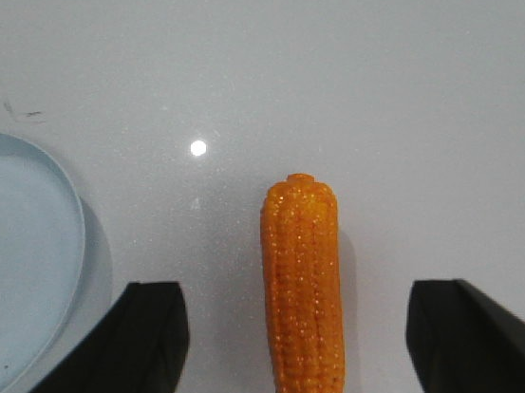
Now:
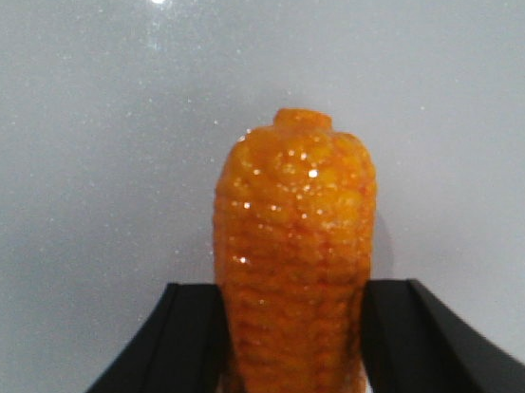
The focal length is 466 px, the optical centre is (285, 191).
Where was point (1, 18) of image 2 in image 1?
[163, 149]
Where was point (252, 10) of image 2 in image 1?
[285, 143]
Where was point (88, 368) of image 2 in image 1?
[200, 319]
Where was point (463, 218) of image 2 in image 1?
[398, 240]
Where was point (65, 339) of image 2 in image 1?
[188, 304]
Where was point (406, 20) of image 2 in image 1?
[362, 145]
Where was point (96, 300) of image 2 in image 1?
[205, 283]
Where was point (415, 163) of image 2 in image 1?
[370, 213]
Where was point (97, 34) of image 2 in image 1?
[209, 156]
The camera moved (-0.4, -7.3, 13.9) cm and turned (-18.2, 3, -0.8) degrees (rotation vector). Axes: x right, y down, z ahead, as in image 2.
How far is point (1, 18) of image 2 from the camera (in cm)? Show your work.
Same point in image 1: (163, 149)
Lens distortion: small
Corrected for the turn = (163, 149) rotated by (18.2, -3, 0.8) degrees = (126, -14)
Parallax in x = 126 - 1 = 125 px
Pixels from centre = 126 - 285 = -159 px
Depth = (focal length * move right - pixels from centre * move ahead) / parallax = (466 * (-0.4) - (-159) * 13.9) / 125 = (-186.4 - (-2210.1)) / 125 = 2023.7 / 125 = 16.2 cm
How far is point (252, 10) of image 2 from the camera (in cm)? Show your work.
Same point in image 1: (285, 143)
Lens distortion: small
Corrected for the turn = (285, 143) rotated by (18.2, -3, 0.8) degrees = (261, -18)
Parallax in y = -18 - 10 = -28 px
Pixels from centre = -18 - 191 = -209 px
Depth = (focal length * move down - pixels from centre * move ahead) / parallax = (466 * (-7.3) - (-209) * 13.9) / (-28) = (-3401.8 - (-2905.1)) / (-28) = -496.7 / (-28) = 17.7 cm
